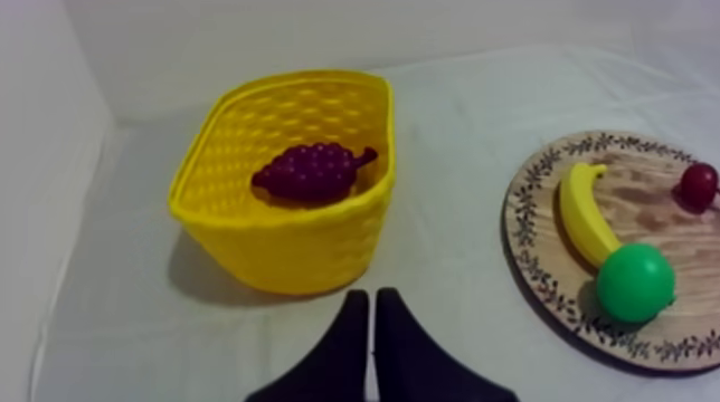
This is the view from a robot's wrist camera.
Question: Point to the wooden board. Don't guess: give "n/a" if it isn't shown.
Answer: (656, 231)

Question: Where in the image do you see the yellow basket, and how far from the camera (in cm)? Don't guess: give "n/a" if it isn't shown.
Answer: (289, 242), 31.6 cm

